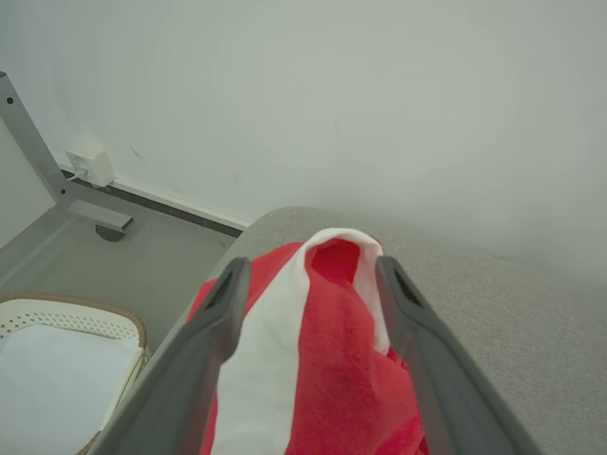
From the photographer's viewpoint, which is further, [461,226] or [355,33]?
[461,226]

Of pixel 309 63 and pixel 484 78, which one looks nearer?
pixel 484 78

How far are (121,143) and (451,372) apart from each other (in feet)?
2.74

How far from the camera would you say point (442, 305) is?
0.957ft

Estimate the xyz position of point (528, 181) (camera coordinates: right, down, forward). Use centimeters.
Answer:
(32.4, -6.6, 44.3)

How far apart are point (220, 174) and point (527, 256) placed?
61.1 centimetres

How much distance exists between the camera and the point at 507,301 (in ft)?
0.99

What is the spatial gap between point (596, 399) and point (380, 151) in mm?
387

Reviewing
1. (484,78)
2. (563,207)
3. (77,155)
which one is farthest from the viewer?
(77,155)

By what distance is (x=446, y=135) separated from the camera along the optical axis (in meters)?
0.44

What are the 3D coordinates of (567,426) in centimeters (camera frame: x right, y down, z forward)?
(19.6, 14.8, 22.5)

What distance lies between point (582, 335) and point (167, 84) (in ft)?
2.26

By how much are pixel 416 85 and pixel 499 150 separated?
0.485 feet

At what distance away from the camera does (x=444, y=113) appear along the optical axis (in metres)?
0.42

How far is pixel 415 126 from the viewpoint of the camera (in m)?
0.45

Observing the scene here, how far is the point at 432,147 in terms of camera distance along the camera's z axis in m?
0.47

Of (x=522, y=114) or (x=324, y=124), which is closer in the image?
(x=522, y=114)

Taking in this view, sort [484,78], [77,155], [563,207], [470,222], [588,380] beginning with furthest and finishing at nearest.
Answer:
[77,155] → [470,222] → [563,207] → [484,78] → [588,380]

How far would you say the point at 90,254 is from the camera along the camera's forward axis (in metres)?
0.72

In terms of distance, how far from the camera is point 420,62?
15.49 inches

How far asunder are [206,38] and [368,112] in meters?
0.28

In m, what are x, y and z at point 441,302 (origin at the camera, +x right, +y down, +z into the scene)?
(0.129, 0.070, 0.295)

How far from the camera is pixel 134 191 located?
838 mm
